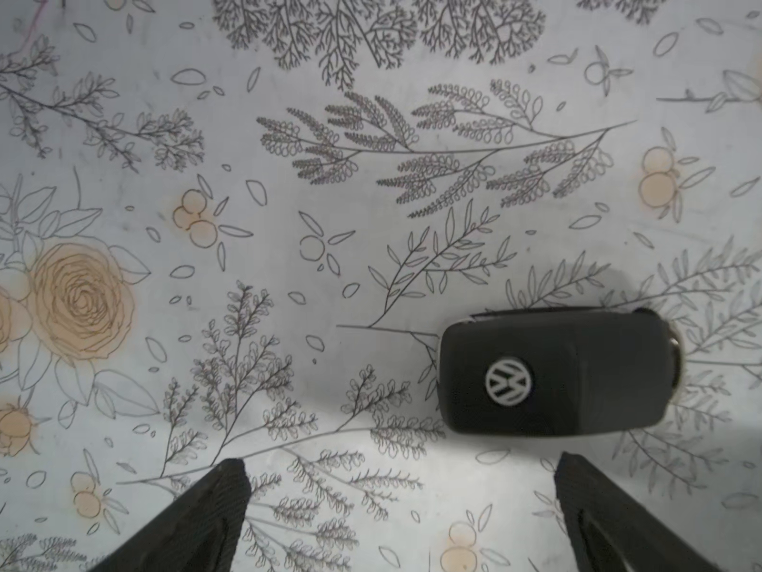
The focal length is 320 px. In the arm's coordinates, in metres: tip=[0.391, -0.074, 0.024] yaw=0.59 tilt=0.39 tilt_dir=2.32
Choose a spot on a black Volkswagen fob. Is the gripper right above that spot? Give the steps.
Black Volkswagen fob: pixel (554, 372)
Spot straight below the gripper: (399, 442)
Offset right in the image ≈ 0.044 m
Offset up in the image ≈ 0.030 m
Image right, in the arm's axes = (cos(yaw), sin(yaw)) = (cos(0.59), sin(0.59)) = (0.831, 0.556)
Image up, in the arm's axes = (-sin(yaw), cos(yaw)) = (-0.556, 0.831)
Move = offset right × image right + offset up × image up = 0.044 × (0.831, 0.556) + 0.030 × (-0.556, 0.831) = (0.020, 0.049) m
New position = tip + move = (0.391, -0.074) + (0.020, 0.049) = (0.411, -0.025) m
Length of the move = √(0.020² + 0.049²) = 0.053 m
Lined up (within 0.02 m)? 0.053 ≥ 0.02, so no
